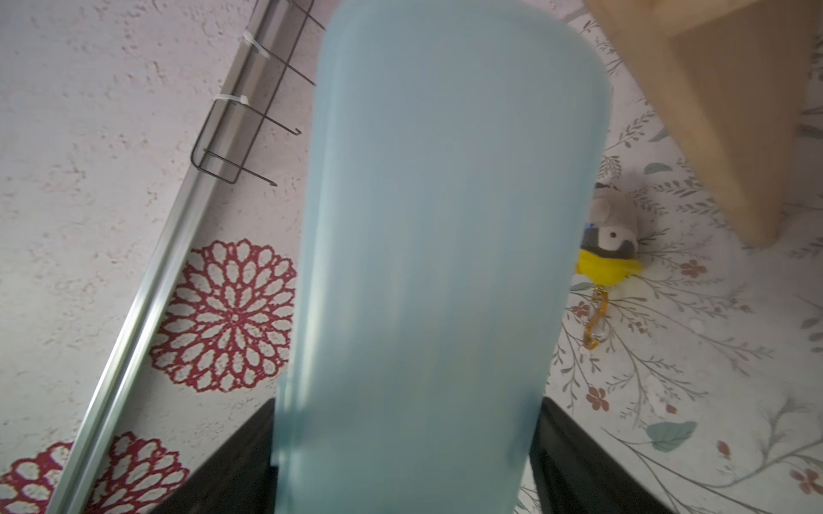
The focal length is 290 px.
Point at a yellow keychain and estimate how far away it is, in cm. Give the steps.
Location: (607, 263)
Opposite edges: (592, 349), (624, 195)
Apparent span = sqrt((624 - 592)^2 + (349 - 195)^2) = 157 px
Actual span ≈ 13.4 cm
Distance from the camera = focal length * actual span / apparent span = 290 * 13.4 / 157 = 24.8 cm
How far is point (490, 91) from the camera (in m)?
0.068
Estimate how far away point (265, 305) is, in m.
0.428
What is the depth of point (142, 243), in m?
0.350
